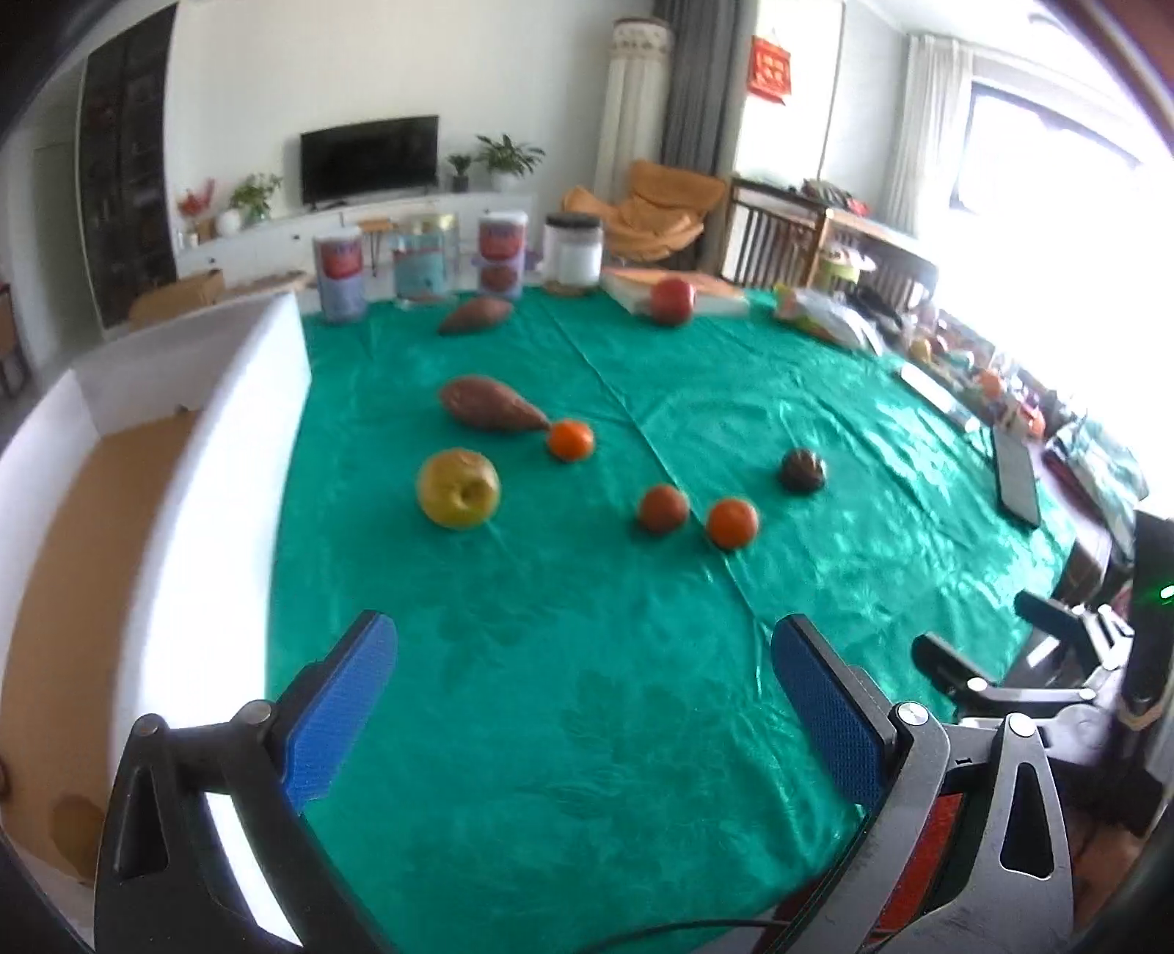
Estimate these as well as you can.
Prompt: Knock the yellow apple @ x=458, y=488 into the duller reddish-orange round fruit @ x=662, y=511: which way does the duller reddish-orange round fruit @ x=662, y=511 go on camera, left or right?
Response: right

Prompt: Suppose the duller reddish-orange round fruit @ x=662, y=511 is moved to where the yellow apple @ x=458, y=488 now sits. Which way does it go in the image, left or right?
Response: left

